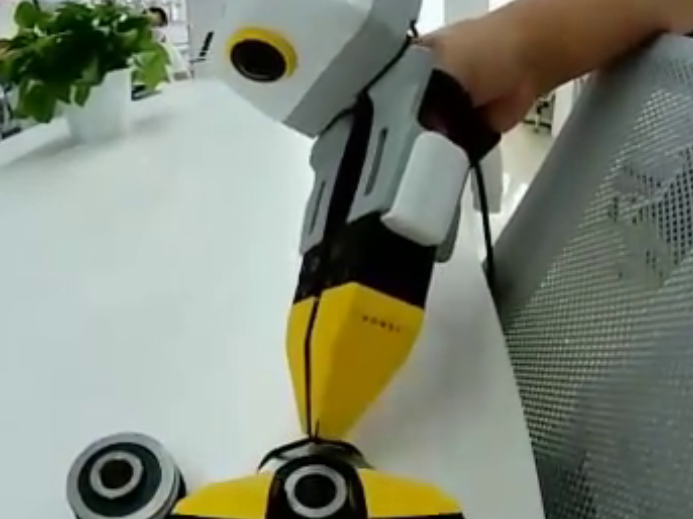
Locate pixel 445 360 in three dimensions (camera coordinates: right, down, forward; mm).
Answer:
(47, 48, 197)

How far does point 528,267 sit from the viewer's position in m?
0.242

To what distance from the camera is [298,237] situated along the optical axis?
0.308 meters

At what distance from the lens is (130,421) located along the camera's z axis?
15.8 centimetres

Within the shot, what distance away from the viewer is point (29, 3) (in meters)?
0.510

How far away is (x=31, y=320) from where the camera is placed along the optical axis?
0.216 meters

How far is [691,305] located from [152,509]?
213mm

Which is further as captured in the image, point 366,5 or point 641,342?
point 641,342

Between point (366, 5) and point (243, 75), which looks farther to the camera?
point (243, 75)

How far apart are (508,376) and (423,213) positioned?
109 millimetres

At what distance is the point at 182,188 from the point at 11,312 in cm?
22.5

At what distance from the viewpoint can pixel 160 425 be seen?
0.158 meters

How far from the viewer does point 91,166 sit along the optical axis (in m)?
0.522

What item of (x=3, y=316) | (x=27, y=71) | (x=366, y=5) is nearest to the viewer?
(x=366, y=5)

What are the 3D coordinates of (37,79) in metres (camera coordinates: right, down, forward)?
(-0.549, -0.333, 0.571)

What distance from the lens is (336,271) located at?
13.0 centimetres

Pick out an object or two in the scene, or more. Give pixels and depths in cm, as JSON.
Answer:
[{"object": "metal wheel", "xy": [316, 505], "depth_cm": 11.0}]

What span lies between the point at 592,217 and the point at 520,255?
5.9 cm
